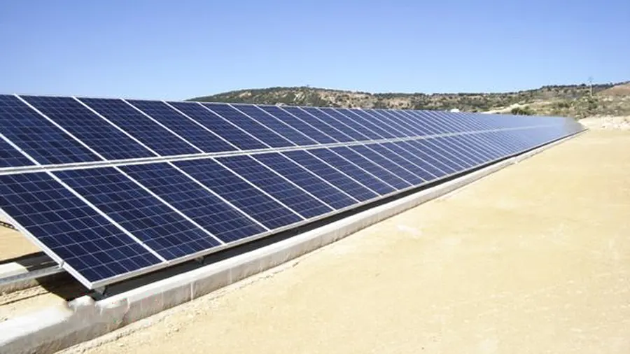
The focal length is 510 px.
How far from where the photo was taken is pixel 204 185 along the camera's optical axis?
11391 mm

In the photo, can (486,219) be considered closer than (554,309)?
No

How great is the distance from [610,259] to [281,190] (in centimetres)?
781

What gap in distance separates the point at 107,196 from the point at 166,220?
3.79 feet

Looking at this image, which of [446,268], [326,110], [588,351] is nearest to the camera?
[588,351]

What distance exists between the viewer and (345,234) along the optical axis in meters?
13.2

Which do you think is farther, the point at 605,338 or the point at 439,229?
the point at 439,229

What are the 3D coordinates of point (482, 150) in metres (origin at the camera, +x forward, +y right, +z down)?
(29.55, 9.69, -1.56)

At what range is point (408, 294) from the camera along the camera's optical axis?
31.7ft

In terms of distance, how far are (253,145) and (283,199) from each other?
325 centimetres

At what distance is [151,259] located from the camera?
8.34m

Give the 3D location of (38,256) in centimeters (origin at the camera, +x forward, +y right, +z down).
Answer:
(1127, -608, 175)

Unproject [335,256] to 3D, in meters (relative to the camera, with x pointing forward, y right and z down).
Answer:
(11.72, 0.47, 1.82)

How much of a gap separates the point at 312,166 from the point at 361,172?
207cm

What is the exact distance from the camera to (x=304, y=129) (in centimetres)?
1895

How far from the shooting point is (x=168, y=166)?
37.9ft

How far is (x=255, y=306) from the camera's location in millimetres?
9062

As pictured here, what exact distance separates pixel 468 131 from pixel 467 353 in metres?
29.5

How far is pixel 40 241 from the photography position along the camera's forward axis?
747cm

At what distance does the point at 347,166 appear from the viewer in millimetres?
16547

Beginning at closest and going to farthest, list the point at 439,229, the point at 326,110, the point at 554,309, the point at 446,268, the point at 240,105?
1. the point at 554,309
2. the point at 446,268
3. the point at 439,229
4. the point at 240,105
5. the point at 326,110

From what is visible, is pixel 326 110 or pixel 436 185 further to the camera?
pixel 326 110

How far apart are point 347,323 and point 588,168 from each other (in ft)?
84.6
